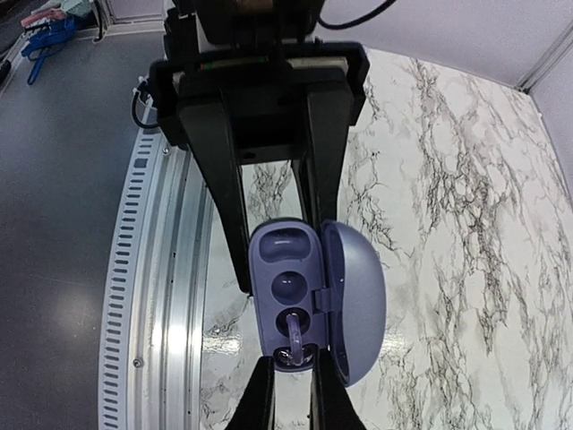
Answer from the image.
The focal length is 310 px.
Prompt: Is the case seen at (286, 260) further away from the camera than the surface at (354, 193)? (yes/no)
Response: No

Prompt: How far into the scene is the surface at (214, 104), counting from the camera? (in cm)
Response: 11.3

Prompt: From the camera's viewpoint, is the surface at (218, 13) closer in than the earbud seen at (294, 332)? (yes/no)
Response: Yes

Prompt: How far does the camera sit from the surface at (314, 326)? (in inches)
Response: 4.4

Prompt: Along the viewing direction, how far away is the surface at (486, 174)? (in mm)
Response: 442

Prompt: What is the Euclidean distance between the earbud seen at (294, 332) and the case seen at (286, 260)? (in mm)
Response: 28

